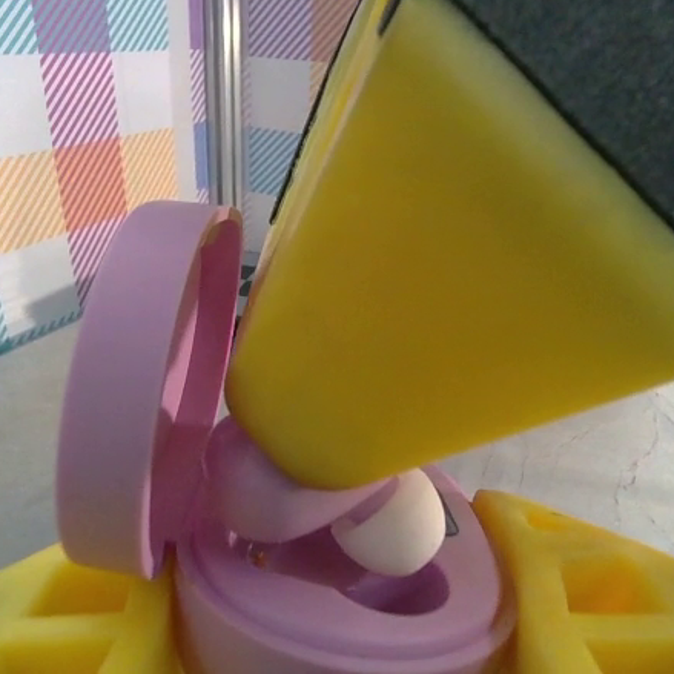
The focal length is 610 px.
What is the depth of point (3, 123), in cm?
54.5
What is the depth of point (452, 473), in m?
0.441
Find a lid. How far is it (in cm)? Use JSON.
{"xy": [157, 324], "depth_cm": 4.7}
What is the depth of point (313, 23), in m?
0.713
